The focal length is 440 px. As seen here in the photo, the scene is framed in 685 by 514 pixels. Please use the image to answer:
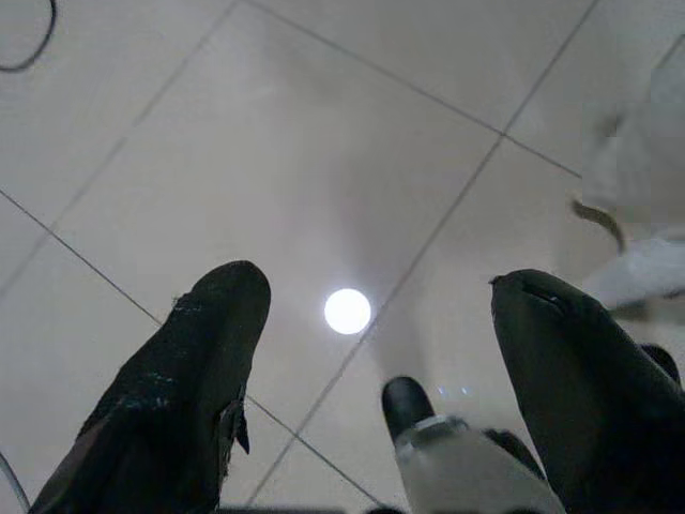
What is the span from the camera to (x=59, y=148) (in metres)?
0.834

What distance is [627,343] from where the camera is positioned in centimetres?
6.9

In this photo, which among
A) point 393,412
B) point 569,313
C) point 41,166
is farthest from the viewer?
point 41,166

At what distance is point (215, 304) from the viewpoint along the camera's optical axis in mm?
77

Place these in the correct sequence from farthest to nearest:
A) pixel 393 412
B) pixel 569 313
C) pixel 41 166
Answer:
1. pixel 41 166
2. pixel 393 412
3. pixel 569 313

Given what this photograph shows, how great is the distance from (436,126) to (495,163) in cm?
11.6

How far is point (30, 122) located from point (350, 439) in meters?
0.855

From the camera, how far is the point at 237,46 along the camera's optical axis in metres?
0.840

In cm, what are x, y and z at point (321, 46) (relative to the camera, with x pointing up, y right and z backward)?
(40.1, -4.4, -82.0)

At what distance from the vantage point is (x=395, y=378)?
25.29 inches

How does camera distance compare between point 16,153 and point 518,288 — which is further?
point 16,153

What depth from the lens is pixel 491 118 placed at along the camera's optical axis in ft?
2.384

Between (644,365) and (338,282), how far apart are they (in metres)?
0.628

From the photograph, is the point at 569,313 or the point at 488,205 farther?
the point at 488,205

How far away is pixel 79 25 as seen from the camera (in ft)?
2.913

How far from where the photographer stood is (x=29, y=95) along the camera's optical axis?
0.869 metres

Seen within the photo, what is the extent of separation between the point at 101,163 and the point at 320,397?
596 mm

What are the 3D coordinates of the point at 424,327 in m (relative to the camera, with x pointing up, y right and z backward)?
(-0.103, 0.119, -0.656)

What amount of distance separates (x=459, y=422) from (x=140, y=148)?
751 mm

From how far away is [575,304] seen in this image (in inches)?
2.98

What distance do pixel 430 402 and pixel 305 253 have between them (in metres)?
0.296

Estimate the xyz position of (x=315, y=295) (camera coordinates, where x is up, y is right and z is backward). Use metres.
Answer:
(-0.058, -0.047, -0.690)

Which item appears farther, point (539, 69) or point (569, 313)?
point (539, 69)
